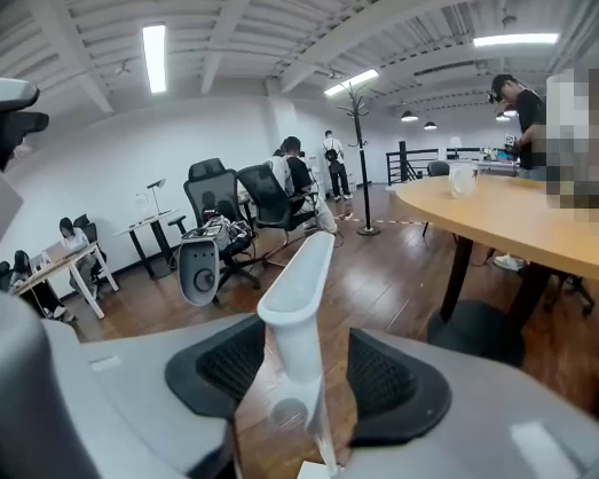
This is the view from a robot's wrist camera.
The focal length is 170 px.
Question: Give me the depth of the spot at x=183, y=101. (Unit: m) Number only.
Answer: 2.07

Question: What's the range from the camera to the spot at x=376, y=115? (Unit: m) Number only.
Answer: 4.48

Question: Work out how far the spot at x=183, y=102 is from the camera's viewpoint. (Unit: m) Number only.
Answer: 2.08

Question: Distance of the spot at x=235, y=283 from the lens? (Unit: m) Number only.
Answer: 1.50

